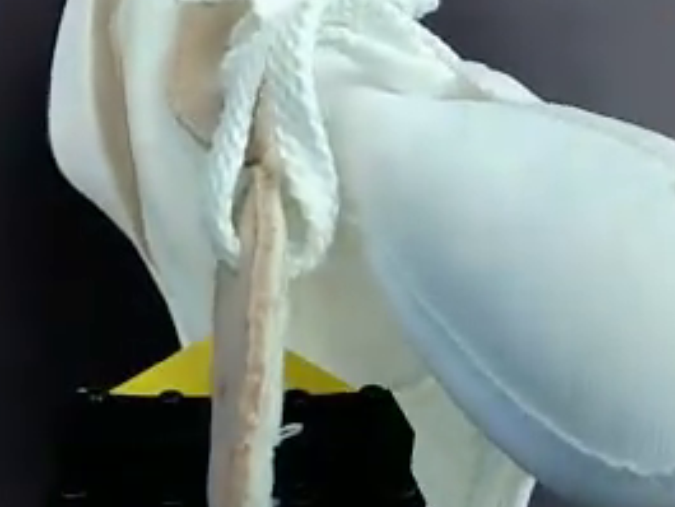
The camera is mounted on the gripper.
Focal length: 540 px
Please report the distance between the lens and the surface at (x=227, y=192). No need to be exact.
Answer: 9 cm
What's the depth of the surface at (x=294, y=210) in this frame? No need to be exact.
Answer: 9 cm
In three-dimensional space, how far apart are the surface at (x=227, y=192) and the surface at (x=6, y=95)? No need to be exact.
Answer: 20 cm
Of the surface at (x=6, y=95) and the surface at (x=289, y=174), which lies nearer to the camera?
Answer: the surface at (x=289, y=174)
